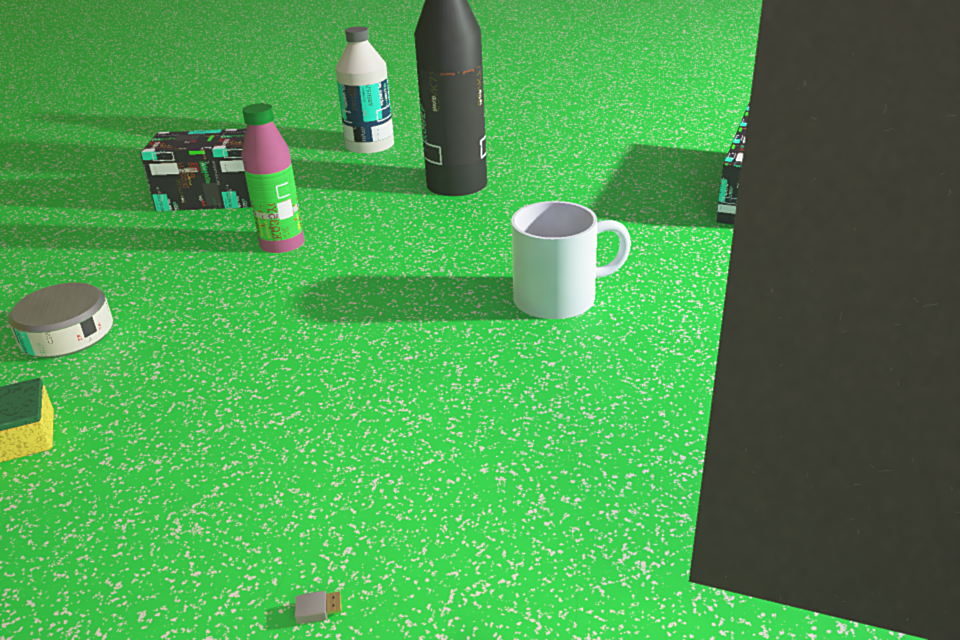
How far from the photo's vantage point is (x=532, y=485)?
2.074 feet

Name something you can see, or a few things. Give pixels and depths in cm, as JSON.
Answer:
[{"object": "mug", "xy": [561, 262], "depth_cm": 78.5}, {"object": "bottle", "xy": [364, 95], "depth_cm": 114.3}]

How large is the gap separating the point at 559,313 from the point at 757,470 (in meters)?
0.436

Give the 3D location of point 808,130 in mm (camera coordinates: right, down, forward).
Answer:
(114, -66, 303)

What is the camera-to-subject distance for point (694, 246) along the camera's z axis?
0.924 m

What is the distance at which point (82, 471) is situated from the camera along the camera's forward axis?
2.184 feet

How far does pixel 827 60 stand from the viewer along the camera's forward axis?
11.37 inches

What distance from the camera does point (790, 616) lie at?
1.732 ft

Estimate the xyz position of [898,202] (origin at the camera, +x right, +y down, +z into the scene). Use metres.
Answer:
(0.146, -0.041, 0.305)

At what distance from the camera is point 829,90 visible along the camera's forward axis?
293mm

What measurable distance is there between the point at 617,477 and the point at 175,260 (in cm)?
56.1

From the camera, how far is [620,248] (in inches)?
32.94

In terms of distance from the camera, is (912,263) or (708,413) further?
(708,413)

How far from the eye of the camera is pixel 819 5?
281mm

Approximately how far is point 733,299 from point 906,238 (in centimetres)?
6.6

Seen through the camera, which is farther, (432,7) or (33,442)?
(432,7)

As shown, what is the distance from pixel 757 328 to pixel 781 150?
75 mm
